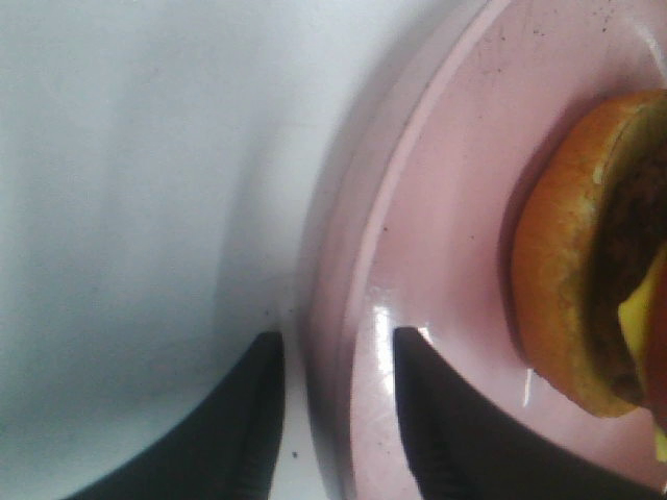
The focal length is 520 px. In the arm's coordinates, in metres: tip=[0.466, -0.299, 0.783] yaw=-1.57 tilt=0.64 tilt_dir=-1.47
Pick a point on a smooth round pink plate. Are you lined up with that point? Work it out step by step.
Smooth round pink plate: pixel (438, 230)
Where the gripper would land, going straight down: (325, 382)
Error right in the image ≈ 0.041 m
Error up in the image ≈ 0.029 m
Image right, in the arm's axes = (cos(yaw), sin(yaw)) = (cos(-1.57), sin(-1.57)) = (0.001, -1.000)
Image up, in the arm's axes = (-sin(yaw), cos(yaw)) = (1.000, 0.001)
Move = error right · image right + error up · image up = 0.041 · (0.001, -1.000) + 0.029 · (1.000, 0.001) = (0.029, -0.041) m
Target = tip + move = (0.466, -0.299) + (0.029, -0.041) = (0.495, -0.340) m
Distance to move = √(0.029² + (-0.041)²) = 0.050 m
Lined up (within 0.02 m)? 0.050 ≥ 0.02, so no
